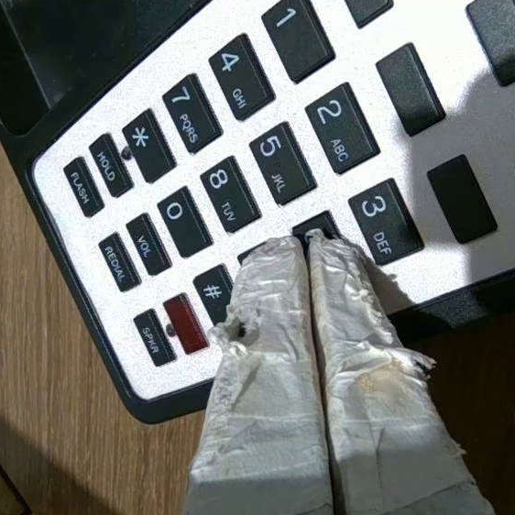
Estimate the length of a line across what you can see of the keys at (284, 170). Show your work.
Actual size ≈ 1.6 cm
Edges: (267, 132), (297, 197)
Size in pixels = √((297 - 267)² + (197 - 132)²) = 72 px
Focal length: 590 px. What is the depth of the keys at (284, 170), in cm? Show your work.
Distance from the camera = focal length × actual size / size in pixels = 590 × 1.6 / 72 = 13.1 cm
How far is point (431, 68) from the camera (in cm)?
11.2
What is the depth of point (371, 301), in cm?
10.7
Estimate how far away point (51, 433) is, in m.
0.224
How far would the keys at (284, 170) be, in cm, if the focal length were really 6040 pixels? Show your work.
Distance from the camera = focal length × actual size / size in pixels = 6040 × 1.6 / 72 = 134.2 cm
